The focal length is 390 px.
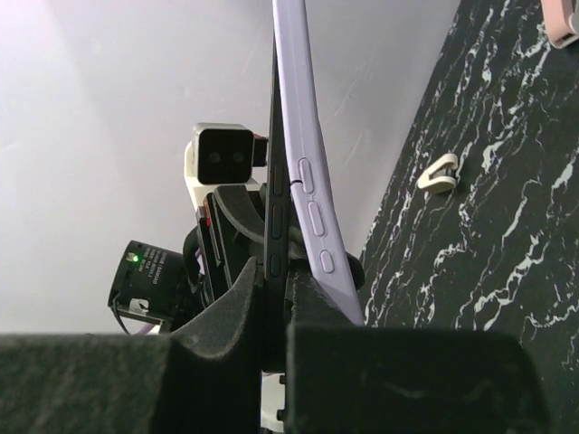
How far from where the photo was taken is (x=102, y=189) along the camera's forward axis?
709mm

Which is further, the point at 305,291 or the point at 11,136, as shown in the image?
the point at 11,136

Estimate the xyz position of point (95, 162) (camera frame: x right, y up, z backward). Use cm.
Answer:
(-34.1, 9.6, -69.7)

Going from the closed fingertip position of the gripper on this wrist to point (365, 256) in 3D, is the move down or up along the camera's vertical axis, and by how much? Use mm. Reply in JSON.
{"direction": "down", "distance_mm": 58}

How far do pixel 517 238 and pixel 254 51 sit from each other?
52.3cm

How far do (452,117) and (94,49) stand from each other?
1.952 ft

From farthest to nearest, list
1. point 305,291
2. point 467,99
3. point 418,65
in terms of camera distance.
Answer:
point 418,65, point 467,99, point 305,291

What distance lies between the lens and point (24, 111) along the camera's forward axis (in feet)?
2.175

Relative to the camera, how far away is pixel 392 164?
0.779 metres

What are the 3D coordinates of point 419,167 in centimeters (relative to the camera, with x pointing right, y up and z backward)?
(22.2, 8.4, -66.5)

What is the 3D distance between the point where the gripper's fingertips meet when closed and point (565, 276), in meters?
0.327

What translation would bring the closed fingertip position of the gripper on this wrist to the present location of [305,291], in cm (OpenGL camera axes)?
(0.8, -0.1, 4.3)

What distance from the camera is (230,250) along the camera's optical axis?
0.245 metres

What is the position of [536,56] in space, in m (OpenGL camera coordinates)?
(0.303, 0.196, -0.469)

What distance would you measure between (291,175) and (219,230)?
0.438 ft

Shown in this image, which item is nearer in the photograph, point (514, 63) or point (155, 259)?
point (155, 259)

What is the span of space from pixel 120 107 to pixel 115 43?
4.02 inches

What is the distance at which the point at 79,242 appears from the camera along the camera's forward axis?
724 mm

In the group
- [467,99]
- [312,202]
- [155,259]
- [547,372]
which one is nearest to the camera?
[312,202]

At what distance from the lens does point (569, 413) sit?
309 millimetres

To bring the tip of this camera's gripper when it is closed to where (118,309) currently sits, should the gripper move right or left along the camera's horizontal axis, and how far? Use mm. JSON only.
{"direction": "left", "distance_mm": 129}

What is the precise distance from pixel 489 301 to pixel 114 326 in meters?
0.671

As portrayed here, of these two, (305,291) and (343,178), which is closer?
(305,291)

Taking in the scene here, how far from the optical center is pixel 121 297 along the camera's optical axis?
0.967 feet

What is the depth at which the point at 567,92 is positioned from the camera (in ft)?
1.341

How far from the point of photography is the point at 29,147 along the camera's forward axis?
67.6cm

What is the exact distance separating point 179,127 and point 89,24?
0.213m
